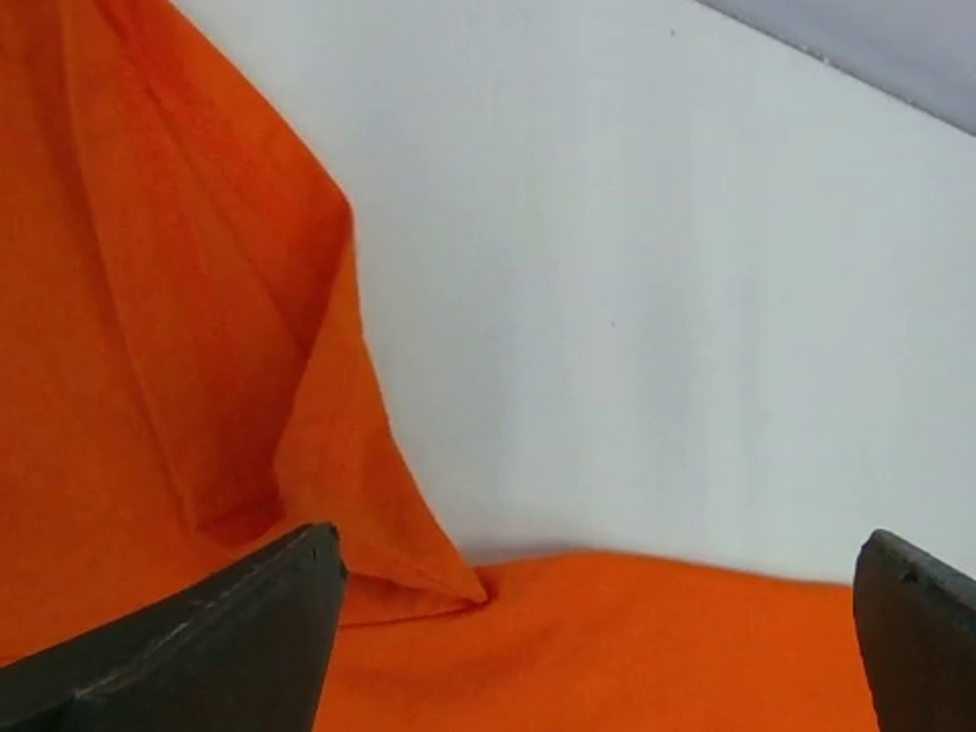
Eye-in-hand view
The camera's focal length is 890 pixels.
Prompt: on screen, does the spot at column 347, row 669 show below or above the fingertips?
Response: The spot at column 347, row 669 appears below the fingertips in the photo.

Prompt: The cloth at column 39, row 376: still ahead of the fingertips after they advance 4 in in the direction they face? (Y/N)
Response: N.

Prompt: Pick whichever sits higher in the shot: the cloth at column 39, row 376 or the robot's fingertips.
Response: The cloth at column 39, row 376 is higher in the shot.

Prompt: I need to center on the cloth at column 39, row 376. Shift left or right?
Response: I'd say left.

